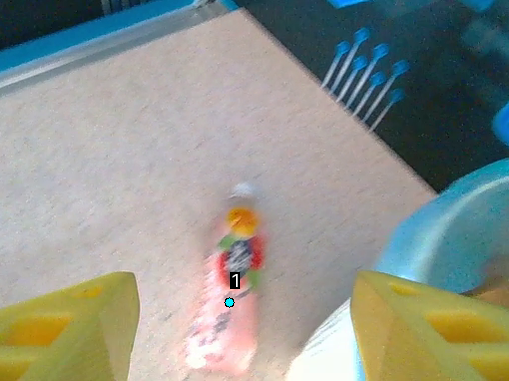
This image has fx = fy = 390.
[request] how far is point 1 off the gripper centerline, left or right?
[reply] 1.2 centimetres to the left
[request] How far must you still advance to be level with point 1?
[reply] 21.5 centimetres
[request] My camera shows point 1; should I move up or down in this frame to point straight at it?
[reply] down
